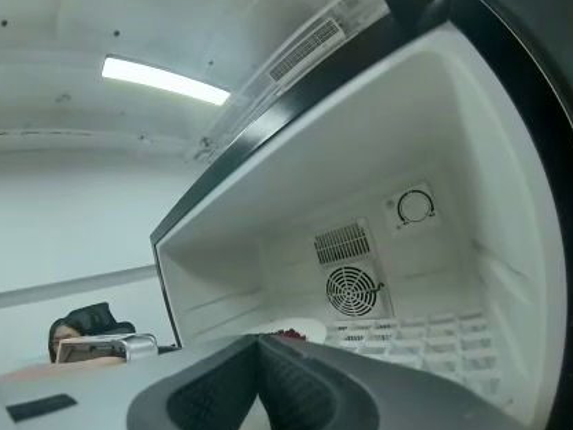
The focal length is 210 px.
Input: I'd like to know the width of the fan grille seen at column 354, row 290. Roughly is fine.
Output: approx. 8 centimetres
